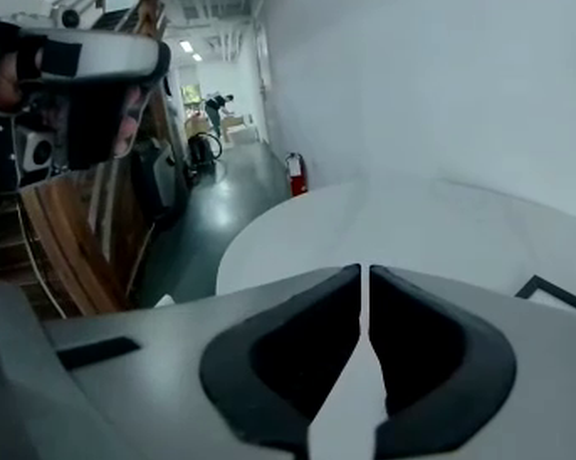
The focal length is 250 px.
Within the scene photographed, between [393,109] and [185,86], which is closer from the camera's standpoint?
[393,109]

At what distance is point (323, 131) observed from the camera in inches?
58.22

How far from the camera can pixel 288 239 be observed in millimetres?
502

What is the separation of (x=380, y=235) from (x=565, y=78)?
0.442 m

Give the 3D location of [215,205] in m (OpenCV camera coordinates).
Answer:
(-0.718, -0.220, 2.627)

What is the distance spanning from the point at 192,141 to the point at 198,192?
1.234 m

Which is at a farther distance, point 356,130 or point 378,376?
point 356,130

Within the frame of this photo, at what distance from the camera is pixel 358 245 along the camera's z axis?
43.6 centimetres

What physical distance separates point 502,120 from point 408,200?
275 mm

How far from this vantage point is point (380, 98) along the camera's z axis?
777mm

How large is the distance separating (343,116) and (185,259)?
1.470 meters

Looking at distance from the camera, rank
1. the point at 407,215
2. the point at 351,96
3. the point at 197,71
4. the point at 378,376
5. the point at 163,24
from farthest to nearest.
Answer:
the point at 197,71 → the point at 163,24 → the point at 351,96 → the point at 407,215 → the point at 378,376

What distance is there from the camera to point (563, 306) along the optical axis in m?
0.197

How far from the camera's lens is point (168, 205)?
2315mm

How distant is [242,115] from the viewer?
15.566ft

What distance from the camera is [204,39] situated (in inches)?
154.01

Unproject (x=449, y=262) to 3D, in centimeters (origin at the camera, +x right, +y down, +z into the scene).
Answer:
(23.1, 6.2, 33.8)

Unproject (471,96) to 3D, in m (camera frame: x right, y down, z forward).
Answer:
(0.406, -0.284, 0.413)

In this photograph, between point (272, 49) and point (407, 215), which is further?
point (272, 49)

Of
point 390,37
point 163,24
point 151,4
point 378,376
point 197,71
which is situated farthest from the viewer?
point 197,71

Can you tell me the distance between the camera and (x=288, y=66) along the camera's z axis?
1882 mm

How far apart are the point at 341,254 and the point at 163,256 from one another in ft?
6.073

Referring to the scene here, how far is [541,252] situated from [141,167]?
2.407 metres
